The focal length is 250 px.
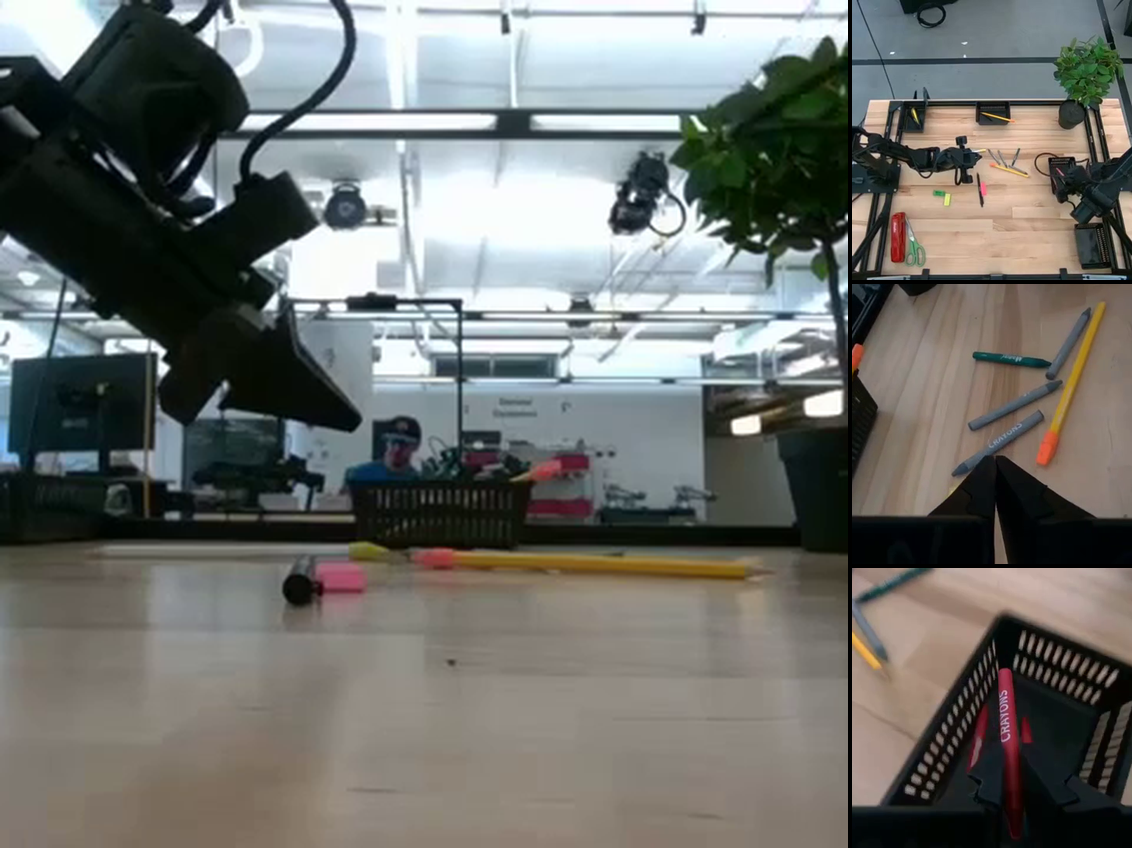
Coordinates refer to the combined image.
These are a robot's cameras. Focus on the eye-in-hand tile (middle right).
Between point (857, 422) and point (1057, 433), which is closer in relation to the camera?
point (1057, 433)

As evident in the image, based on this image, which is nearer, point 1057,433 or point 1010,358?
point 1057,433

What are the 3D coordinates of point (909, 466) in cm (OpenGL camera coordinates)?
(-7.7, -4.0, -23.0)

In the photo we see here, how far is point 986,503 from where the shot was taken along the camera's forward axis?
65 mm

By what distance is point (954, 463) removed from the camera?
21.5cm

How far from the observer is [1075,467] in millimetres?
178

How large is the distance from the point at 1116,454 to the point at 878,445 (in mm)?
223

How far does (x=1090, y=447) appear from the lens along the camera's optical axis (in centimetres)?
18.2

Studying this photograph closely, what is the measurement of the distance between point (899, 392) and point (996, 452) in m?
0.16

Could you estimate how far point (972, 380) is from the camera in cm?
26.2

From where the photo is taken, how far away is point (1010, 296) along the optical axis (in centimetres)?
31.9

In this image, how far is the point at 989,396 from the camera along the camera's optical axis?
24.2cm

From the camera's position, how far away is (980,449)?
213mm

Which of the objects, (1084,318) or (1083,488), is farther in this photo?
(1084,318)

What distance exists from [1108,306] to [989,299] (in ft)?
0.50

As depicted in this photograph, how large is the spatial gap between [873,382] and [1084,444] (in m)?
0.28

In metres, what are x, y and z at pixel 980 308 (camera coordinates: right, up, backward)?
(-0.015, 0.151, -0.331)
